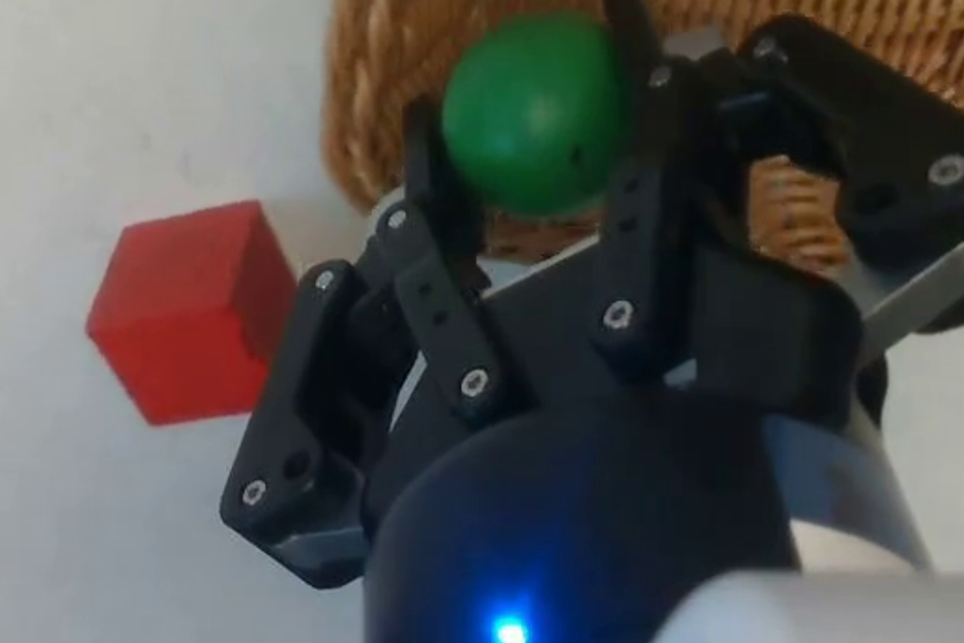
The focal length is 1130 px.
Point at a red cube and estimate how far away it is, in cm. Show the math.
Pixel: (197, 292)
Opposite edges: (173, 218), (214, 416)
Apparent span = √((214 - 173)² + (416 - 218)²) = 202 px
Actual span ≈ 6.6 cm
Distance = focal length × actual span / apparent span = 1130 × 6.6 / 202 = 36.9 cm
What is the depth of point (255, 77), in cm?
34.4
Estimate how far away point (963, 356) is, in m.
0.396
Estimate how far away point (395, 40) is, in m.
0.267
